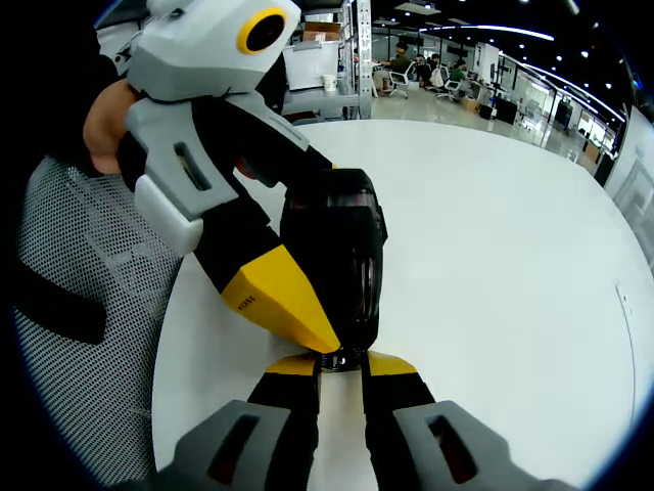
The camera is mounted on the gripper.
**Question:** From the camera, how far is the blade hook at pixel (340,355)?
**Answer:** Around 4.3 in.

**Question:** Quick one: depth of the spot at (384,137)?
**Answer:** Around 12.5 in.

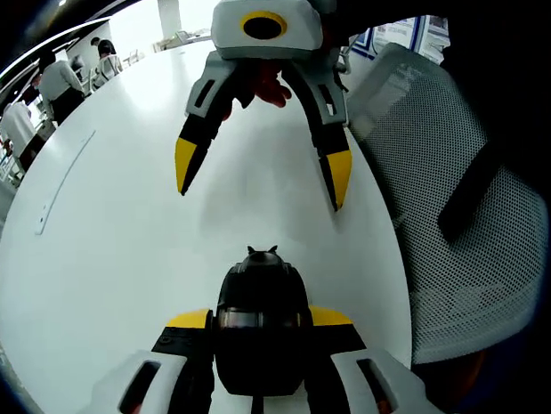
**Question:** From the camera, how far is the spot at (275,240)?
**Answer:** Around 6.9 in.

**Question:** Quick one: depth of the tape measure at pixel (261,326)?
**Answer:** Around 2.6 in.

